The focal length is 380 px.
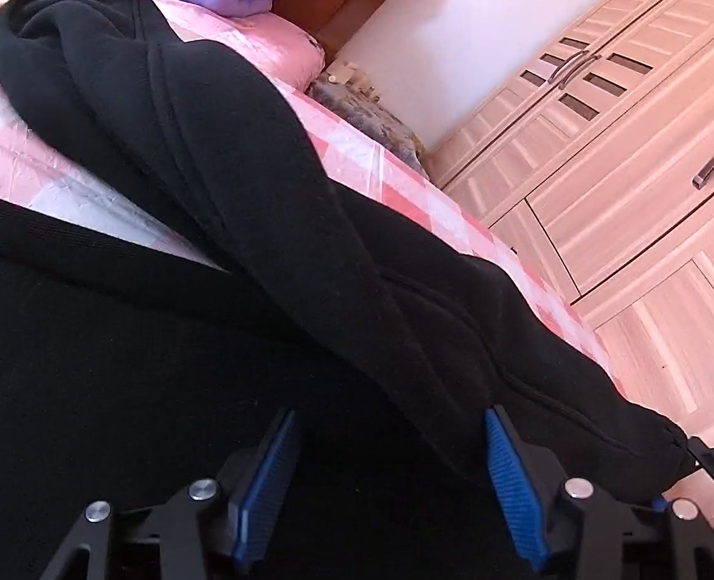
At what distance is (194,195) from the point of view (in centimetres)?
12.7

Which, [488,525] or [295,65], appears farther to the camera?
[295,65]

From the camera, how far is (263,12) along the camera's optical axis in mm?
994

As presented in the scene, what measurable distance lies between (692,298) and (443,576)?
0.631 meters

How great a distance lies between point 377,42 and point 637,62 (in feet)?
3.282

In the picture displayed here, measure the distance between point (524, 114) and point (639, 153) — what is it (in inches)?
22.43

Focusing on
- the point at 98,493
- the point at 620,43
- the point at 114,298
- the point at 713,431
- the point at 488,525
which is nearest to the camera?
the point at 98,493

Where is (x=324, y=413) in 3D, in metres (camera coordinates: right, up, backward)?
(-0.012, -0.044, -0.131)

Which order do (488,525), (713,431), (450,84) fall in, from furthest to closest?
(450,84) → (713,431) → (488,525)

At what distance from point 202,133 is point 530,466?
0.477ft

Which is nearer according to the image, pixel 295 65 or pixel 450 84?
pixel 295 65

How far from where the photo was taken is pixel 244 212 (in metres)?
0.121

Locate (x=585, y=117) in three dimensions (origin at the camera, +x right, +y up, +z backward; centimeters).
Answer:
(63.2, 51.2, -86.9)

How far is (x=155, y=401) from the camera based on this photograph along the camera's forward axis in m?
0.098

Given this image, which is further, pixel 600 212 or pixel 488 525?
pixel 600 212

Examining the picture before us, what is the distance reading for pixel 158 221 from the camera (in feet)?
0.462

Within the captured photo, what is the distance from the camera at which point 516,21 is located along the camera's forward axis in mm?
1211

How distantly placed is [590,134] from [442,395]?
1.025m

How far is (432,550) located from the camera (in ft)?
0.383

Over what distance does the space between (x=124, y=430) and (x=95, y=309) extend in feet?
0.131

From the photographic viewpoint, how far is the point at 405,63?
139.7 cm

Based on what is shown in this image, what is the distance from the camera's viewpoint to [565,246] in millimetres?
757

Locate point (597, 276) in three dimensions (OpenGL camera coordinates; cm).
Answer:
(47.4, 3.6, -65.1)
